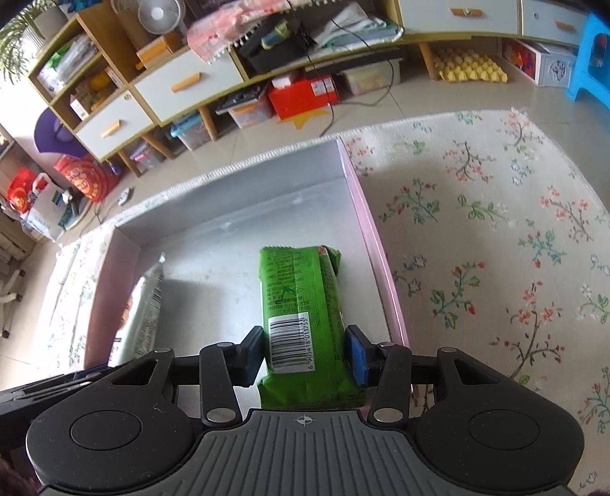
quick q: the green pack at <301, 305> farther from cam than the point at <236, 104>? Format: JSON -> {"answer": false}
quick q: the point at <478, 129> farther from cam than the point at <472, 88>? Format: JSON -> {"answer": false}
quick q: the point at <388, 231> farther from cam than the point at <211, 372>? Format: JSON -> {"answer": true}
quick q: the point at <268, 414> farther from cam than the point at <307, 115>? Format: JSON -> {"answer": false}
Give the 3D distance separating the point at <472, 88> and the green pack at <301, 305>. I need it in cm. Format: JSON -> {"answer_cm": 104.5}
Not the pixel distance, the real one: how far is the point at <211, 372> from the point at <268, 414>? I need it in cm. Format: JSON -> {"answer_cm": 2.6}
